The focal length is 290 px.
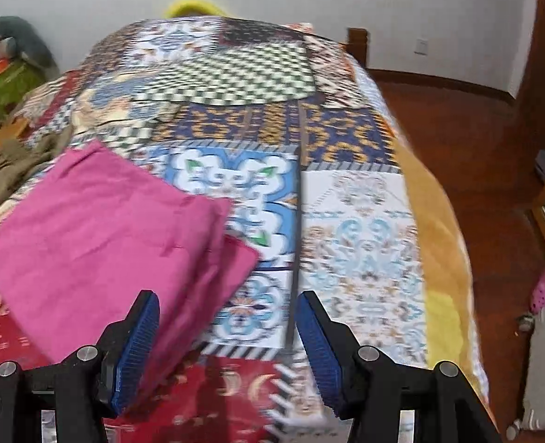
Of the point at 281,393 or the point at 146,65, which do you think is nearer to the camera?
the point at 281,393

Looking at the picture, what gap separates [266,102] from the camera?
0.381 m

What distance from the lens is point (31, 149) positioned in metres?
0.381

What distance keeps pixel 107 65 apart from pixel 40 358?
2.079 ft

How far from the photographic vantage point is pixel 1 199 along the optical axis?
257 millimetres

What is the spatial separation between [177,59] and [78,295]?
1.714 feet

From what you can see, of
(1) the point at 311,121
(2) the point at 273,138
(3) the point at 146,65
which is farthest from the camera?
(3) the point at 146,65

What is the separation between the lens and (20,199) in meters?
0.247

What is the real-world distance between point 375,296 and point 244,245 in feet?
0.361

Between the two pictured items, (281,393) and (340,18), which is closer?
(281,393)

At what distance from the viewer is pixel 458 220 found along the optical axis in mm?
938

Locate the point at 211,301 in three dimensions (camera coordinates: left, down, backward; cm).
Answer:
(4.1, 5.5, -19.1)

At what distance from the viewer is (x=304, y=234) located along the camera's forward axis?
23.6 cm

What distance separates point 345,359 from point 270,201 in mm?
196

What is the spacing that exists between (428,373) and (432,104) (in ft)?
5.650

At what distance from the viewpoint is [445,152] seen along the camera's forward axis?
114.8 centimetres

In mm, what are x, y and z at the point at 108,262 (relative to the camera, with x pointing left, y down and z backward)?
(113, 29, -177)

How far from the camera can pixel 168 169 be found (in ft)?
0.909

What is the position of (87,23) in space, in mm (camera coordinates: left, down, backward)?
(940, -1100, -1042)

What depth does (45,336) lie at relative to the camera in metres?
0.132

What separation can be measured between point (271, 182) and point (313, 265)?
0.319 ft

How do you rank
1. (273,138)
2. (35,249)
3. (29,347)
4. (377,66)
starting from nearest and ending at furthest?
(29,347) → (35,249) → (273,138) → (377,66)

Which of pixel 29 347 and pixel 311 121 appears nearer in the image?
pixel 29 347
